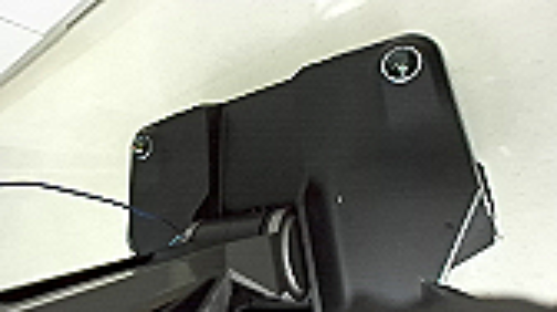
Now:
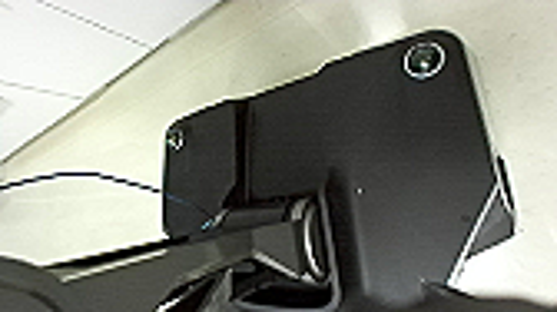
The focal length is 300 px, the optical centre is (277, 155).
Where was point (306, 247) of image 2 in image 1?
[285, 262]
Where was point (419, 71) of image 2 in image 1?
[396, 74]
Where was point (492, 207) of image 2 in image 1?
[475, 214]
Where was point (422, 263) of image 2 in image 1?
[407, 275]
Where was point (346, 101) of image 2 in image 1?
[324, 106]
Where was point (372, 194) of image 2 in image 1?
[353, 203]
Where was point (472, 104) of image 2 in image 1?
[451, 109]
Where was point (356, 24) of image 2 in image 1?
[330, 30]
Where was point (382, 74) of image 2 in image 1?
[361, 79]
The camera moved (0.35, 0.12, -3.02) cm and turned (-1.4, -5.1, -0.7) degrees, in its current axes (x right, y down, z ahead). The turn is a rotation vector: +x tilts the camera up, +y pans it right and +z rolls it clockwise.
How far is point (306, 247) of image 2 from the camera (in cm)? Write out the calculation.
Same point in image 1: (285, 262)
Lens distortion: small
With the camera's turn undone = (285, 262) rotated by (1.4, 5.1, 0.7) degrees = (310, 255)
Disparity in y = 255 - 247 = 8 px, too small to triangulate
Depth ≈ 41.4 cm
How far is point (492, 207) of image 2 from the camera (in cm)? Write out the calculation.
Same point in image 1: (475, 214)
Lens distortion: small
With the camera's turn undone = (475, 214) rotated by (1.4, 5.1, 0.7) degrees = (514, 213)
Disparity in x = 514 - 492 = 22 px
Pixels from centre = 514 - 277 = 237 px
Depth = (focal length * move right - pixels from centre * move ahead) / disparity = (300 * 0.35 - 237 * (-3.02)) / 22 = (105 - (-715.74)) / 22 = 820.74 / 22 = 37.3 cm
